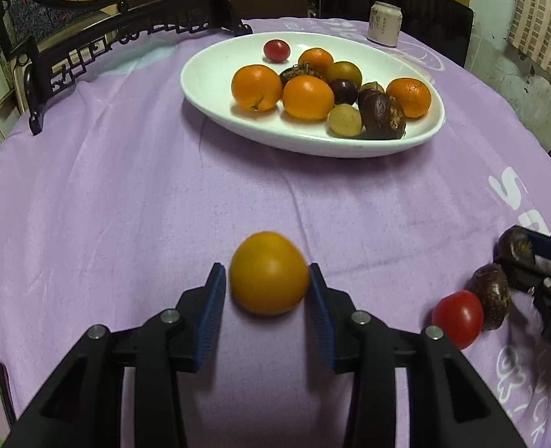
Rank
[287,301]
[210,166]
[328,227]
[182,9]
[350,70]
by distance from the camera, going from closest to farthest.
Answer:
[287,301] → [328,227] → [210,166] → [350,70] → [182,9]

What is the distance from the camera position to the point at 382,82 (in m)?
0.246

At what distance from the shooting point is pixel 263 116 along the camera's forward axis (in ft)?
0.625

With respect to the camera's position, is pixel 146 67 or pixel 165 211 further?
pixel 146 67

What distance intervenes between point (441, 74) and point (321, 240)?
16.07 inches

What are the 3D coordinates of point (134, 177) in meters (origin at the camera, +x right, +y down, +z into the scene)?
(-0.105, -0.033, 0.163)

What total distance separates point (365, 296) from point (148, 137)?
204 mm

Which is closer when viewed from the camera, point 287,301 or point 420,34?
point 287,301

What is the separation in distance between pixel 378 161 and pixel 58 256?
24.6cm

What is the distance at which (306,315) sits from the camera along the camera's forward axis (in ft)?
0.389

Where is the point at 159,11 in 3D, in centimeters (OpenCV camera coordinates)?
(-18.4, -33.9, 26.3)

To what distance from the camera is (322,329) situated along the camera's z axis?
3.39 inches

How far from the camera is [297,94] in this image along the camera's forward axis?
167mm

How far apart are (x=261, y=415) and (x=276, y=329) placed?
4.4 cm

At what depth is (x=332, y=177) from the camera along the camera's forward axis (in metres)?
0.167

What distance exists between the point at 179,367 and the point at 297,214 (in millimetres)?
108

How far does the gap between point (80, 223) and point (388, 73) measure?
349 millimetres

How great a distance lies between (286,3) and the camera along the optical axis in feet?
2.483

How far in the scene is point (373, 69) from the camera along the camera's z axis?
254mm

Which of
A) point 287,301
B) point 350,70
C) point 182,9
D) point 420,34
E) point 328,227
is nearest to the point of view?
point 287,301

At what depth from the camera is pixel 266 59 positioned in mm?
260

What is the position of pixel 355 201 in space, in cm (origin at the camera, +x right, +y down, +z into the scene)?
(5.2, -1.4, 15.7)

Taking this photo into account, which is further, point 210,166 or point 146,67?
point 146,67
